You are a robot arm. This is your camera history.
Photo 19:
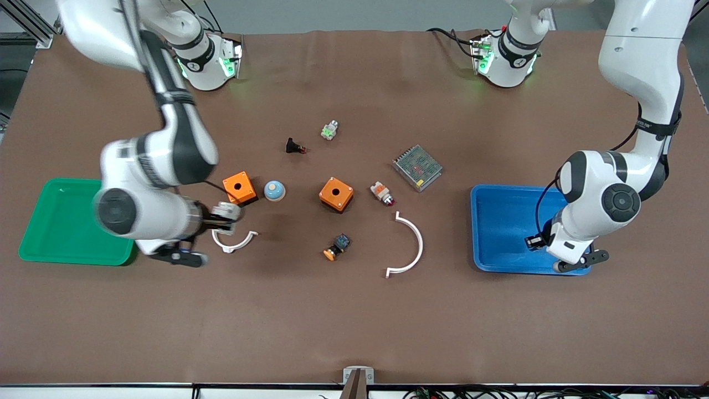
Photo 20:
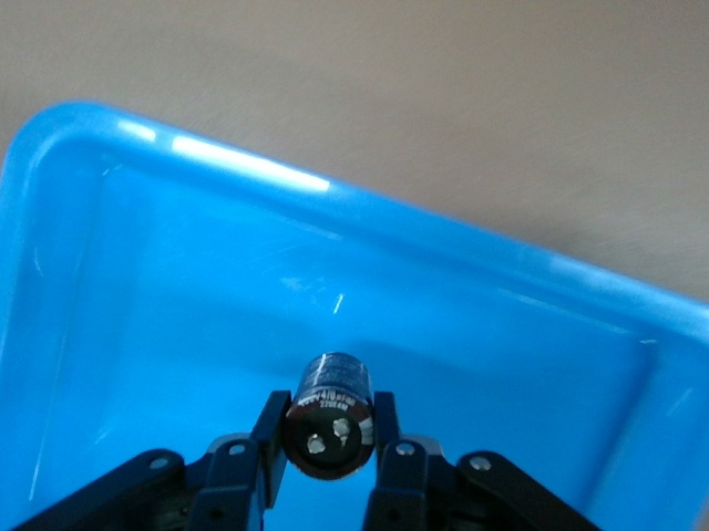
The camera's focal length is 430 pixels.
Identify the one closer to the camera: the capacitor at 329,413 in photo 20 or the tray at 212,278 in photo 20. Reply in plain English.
Going with the capacitor.
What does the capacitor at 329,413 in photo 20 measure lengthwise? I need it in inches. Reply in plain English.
I'd say 1.9 in.
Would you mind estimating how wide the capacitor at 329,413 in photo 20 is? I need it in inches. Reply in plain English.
About 1.1 in across.
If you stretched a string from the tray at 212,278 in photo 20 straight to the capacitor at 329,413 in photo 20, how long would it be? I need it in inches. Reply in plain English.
About 4.3 in.
